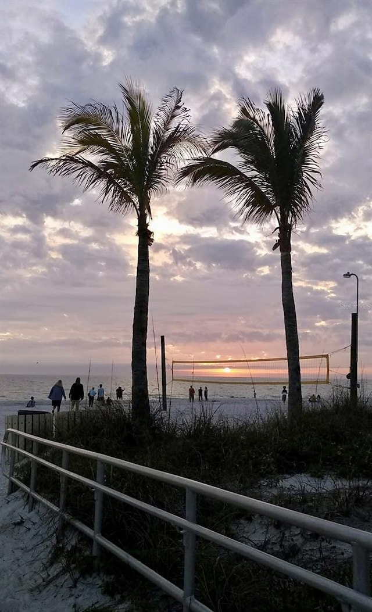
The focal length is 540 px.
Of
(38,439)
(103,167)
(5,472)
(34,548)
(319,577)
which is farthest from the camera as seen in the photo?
(103,167)

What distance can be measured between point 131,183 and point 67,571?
8339 mm

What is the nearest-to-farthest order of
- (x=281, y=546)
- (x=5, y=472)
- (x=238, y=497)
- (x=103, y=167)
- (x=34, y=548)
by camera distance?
(x=238, y=497), (x=281, y=546), (x=34, y=548), (x=5, y=472), (x=103, y=167)

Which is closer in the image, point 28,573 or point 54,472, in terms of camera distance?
point 28,573

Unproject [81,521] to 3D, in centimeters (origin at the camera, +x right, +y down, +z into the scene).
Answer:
(-103, 210, 531)

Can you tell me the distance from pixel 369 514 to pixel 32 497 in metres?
3.94

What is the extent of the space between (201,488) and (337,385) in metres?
9.39

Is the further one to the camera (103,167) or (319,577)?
(103,167)

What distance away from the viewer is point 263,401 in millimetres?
46406

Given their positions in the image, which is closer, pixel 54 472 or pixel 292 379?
pixel 54 472

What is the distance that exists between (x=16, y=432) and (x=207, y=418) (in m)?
2.85

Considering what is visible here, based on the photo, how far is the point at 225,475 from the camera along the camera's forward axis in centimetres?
637

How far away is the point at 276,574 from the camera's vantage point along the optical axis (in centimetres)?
392

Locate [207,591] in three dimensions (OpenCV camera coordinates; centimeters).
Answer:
(15, 191, 362)

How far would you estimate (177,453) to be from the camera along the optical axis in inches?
287

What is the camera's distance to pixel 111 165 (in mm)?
11375

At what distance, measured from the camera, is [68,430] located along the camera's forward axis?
9070 millimetres

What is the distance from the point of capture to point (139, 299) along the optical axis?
10.8 m

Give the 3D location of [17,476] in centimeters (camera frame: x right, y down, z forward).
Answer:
(-245, 248, 788)

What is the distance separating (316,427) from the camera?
27.4 ft

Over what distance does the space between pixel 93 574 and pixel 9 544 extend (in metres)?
1.77

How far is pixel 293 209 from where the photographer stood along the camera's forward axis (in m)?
13.1

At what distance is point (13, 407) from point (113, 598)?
33.0 m
